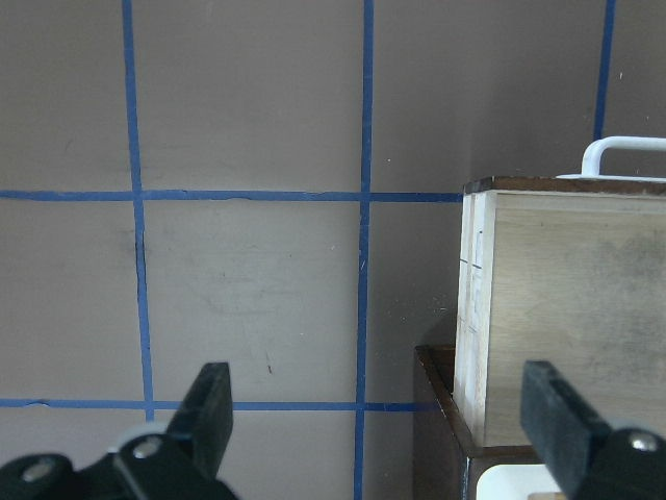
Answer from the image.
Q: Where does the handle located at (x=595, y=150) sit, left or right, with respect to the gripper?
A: right
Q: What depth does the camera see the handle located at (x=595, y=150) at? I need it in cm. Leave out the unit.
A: 36.2
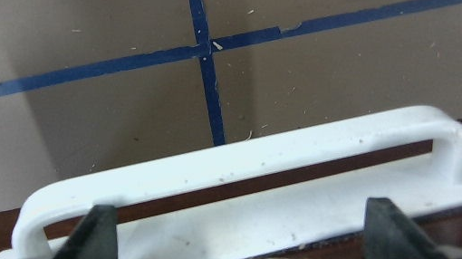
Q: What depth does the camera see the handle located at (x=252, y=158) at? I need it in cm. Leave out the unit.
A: 14.6
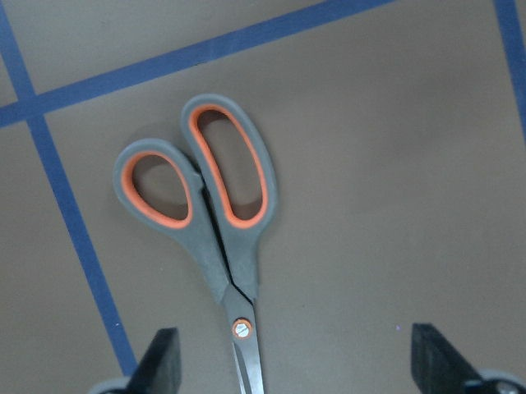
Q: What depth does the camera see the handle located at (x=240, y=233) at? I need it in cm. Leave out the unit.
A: 18.5
